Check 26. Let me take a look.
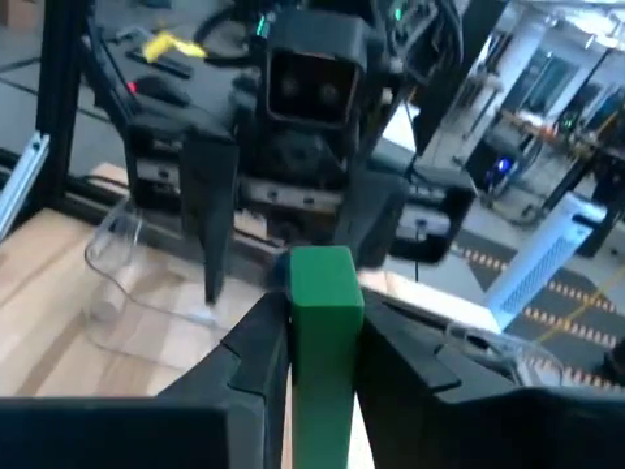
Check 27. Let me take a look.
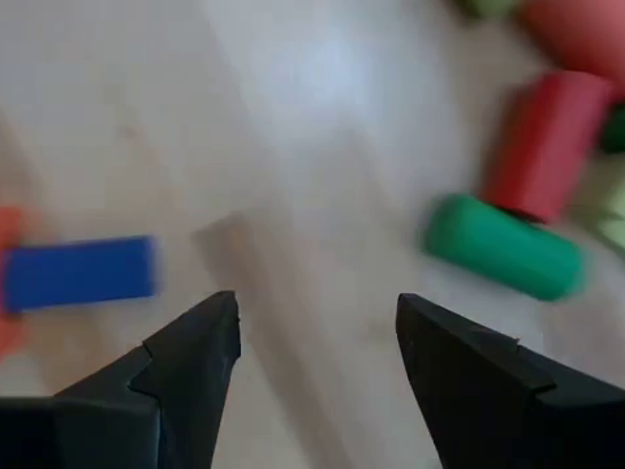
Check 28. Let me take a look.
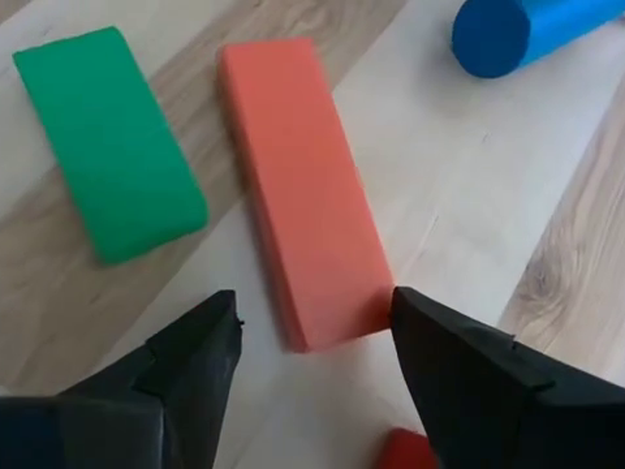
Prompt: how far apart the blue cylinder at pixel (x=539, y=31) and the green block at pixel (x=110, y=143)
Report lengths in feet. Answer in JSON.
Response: {"answer_ft": 0.4}

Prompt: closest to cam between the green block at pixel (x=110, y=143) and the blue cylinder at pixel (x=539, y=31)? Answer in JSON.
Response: {"answer": "green block"}

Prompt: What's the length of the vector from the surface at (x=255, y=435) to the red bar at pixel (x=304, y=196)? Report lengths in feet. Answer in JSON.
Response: {"answer_ft": 0.2}

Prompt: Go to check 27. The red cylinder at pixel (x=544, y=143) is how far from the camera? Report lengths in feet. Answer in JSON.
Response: {"answer_ft": 0.6}

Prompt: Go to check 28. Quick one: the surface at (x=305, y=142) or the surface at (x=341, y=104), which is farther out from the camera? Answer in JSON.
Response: {"answer": "surface at (x=341, y=104)"}

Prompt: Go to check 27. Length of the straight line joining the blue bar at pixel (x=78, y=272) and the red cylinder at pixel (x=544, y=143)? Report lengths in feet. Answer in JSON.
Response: {"answer_ft": 0.6}

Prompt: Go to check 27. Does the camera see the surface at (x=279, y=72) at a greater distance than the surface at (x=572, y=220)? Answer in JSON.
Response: {"answer": false}

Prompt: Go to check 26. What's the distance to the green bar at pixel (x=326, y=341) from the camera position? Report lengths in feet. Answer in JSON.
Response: {"answer_ft": 0.3}

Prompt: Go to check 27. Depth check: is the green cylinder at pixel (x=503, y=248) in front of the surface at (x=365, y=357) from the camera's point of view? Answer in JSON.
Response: {"answer": true}

